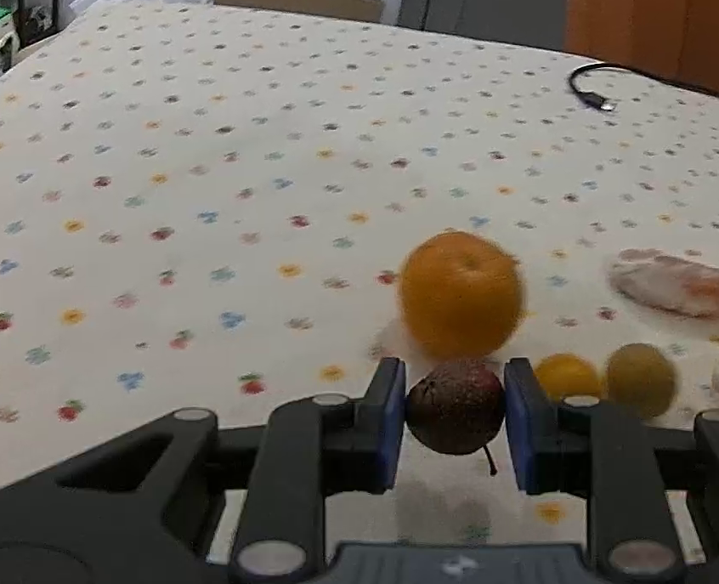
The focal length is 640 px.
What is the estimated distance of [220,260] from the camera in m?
0.234

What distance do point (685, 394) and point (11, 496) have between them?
220 mm

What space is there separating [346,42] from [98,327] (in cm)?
30.4

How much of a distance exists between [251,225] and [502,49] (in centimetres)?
31.6

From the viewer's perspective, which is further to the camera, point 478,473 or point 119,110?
point 119,110

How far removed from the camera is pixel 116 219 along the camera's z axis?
241mm

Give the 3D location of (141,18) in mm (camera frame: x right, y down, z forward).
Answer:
(-166, -193, 413)

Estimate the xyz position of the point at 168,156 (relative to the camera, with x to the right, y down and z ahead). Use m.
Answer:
(-0.090, -0.060, 0.280)

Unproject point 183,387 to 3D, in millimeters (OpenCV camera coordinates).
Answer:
(-54, 30, 188)

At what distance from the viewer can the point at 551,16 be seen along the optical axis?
155.6cm

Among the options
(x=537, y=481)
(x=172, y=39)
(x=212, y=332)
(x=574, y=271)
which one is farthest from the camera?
(x=172, y=39)

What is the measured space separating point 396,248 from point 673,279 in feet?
0.381

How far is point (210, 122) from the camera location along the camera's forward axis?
1.014 feet

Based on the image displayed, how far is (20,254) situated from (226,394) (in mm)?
102

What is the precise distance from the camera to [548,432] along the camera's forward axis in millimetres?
103

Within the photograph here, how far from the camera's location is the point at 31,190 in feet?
0.801

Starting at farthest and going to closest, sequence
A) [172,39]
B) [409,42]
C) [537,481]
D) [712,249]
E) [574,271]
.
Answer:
[409,42] > [172,39] > [712,249] > [574,271] > [537,481]

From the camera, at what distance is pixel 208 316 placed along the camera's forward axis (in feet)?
0.694

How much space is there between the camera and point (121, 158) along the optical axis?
0.894ft

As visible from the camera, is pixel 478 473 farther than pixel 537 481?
Yes

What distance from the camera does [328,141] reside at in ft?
1.028

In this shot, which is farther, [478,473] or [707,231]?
[707,231]

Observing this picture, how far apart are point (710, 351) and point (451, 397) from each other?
0.158 metres
